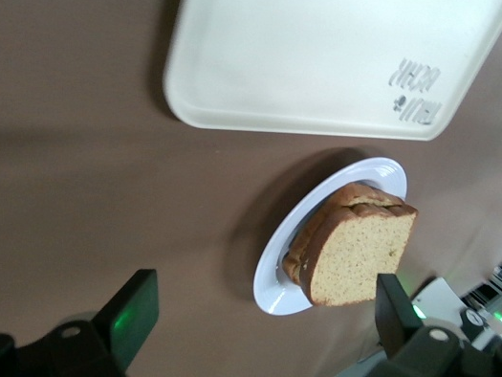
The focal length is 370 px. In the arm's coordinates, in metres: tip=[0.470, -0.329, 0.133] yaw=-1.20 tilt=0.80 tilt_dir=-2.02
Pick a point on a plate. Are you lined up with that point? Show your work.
Plate: pixel (278, 277)
Going straight down, the gripper lands at: (159, 145)
Offset right in the picture ≈ 0.080 m
Offset up in the picture ≈ -0.201 m
Picture right, in the arm's axes = (cos(yaw), sin(yaw)) = (cos(-1.20), sin(-1.20)) = (0.362, -0.932)
Picture up, in the arm's axes = (-sin(yaw), cos(yaw)) = (0.932, 0.362)
Move = offset right × picture right + offset up × picture up = 0.080 × (0.362, -0.932) + (-0.201) × (0.932, 0.362) = (-0.158, -0.147) m
New position = tip + move = (0.470, -0.329) + (-0.158, -0.147) = (0.312, -0.476) m
Distance to move = √((-0.158)² + (-0.147)²) = 0.216 m
Lined up (within 0.02 m)? 0.216 ≥ 0.02, so no
